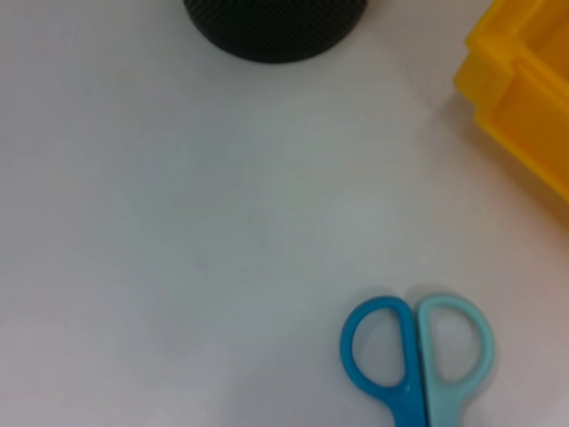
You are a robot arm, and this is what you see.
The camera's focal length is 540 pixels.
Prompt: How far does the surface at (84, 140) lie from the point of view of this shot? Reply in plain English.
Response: Measured from the camera, the surface at (84, 140) is 21.0 centimeters away.

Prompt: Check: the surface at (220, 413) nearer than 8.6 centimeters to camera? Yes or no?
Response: No

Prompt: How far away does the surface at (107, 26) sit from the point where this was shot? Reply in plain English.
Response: From the viewpoint of this photo, the surface at (107, 26) is 22.2 centimeters away.

